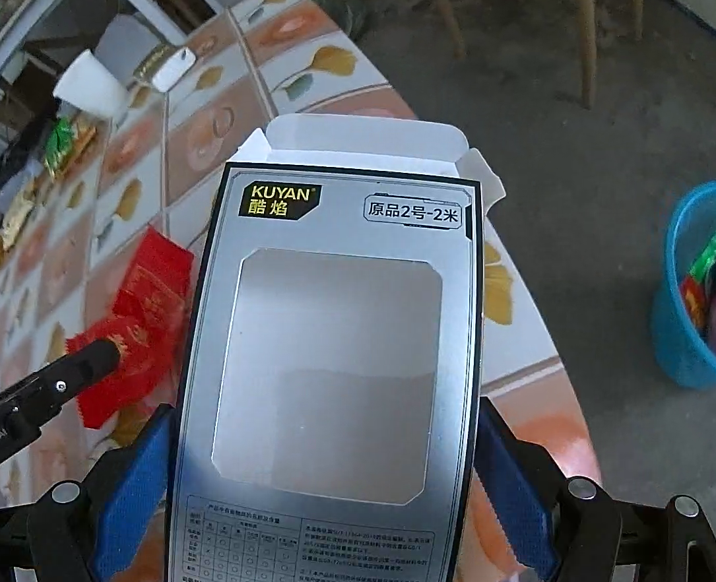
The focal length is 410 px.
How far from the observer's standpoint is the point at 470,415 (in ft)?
0.31

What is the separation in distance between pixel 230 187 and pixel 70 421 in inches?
8.77

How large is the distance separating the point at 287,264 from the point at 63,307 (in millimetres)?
285

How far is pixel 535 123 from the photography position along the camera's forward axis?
28.07 inches

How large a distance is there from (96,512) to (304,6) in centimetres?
41.3

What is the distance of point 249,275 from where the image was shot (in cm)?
11.1

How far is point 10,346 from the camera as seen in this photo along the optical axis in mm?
315

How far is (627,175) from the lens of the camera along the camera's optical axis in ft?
1.96

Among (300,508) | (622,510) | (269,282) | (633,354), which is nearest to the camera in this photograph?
(622,510)

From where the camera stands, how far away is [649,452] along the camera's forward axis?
44.1cm

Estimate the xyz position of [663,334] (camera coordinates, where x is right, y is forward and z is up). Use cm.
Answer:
(40.3, 42.0, -5.3)

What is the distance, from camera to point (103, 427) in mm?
201

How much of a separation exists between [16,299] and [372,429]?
0.48m

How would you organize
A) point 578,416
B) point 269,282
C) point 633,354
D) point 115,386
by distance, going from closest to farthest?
point 269,282 < point 578,416 < point 115,386 < point 633,354

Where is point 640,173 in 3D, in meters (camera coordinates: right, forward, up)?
(0.519, 0.588, 0.215)

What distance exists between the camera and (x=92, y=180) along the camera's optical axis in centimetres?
35.6

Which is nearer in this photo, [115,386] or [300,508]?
[300,508]

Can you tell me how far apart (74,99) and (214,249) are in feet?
1.47

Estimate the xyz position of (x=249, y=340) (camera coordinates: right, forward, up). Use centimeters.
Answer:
(-2.9, 10.5, -1.3)

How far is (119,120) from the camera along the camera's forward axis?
392mm

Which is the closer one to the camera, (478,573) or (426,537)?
(426,537)

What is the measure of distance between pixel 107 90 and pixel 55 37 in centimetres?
163.3

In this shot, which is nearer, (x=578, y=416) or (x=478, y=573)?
(x=478, y=573)
